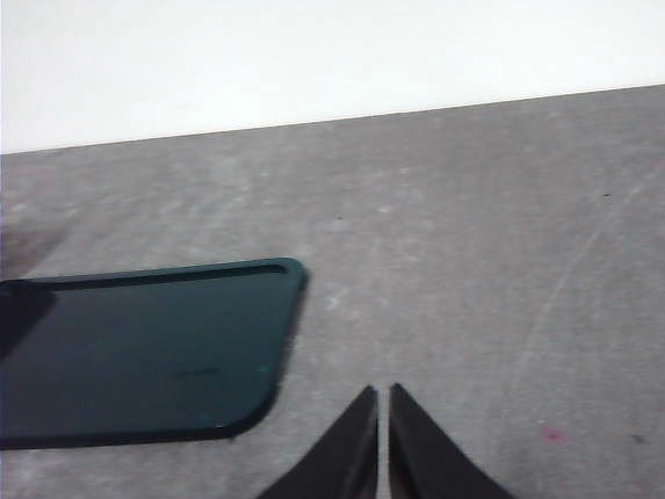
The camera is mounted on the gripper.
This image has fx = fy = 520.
Operator: How far should I advance the hand so its fingertips are level with the plate at (139, 354)? [millimeters] A rough figure will do. Reply in plain English.
Robot: Projected onto the approach axis, the distance from the fingertips to the plate at (139, 354) comes to 184 mm.
Operator: Which way must you shift to be aligned with the plate at (139, 354): left or right? Reply in plain English.
Robot: To reach the plate at (139, 354), the hand has to go left.
